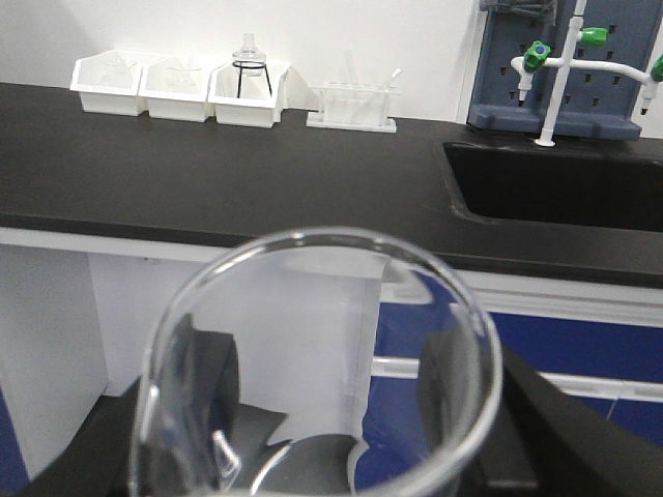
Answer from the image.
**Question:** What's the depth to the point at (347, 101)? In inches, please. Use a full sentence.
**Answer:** The point at (347, 101) has a depth from the camera of 48.9 inches.

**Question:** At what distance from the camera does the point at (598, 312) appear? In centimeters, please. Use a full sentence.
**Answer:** In this image, the depth of the point at (598, 312) is roughly 77.2 centimeters.

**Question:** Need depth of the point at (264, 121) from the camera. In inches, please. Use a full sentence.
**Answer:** Seen from the camera, the point at (264, 121) lies at a depth of 47.4 inches.

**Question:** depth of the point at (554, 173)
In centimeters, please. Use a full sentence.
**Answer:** The point at (554, 173) lies at roughly 120.0 centimeters from the camera.

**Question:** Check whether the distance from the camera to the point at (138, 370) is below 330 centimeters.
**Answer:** yes

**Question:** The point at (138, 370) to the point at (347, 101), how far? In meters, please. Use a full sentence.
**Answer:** The 3D distance between the point at (138, 370) and the point at (347, 101) comes to 0.869 meters.

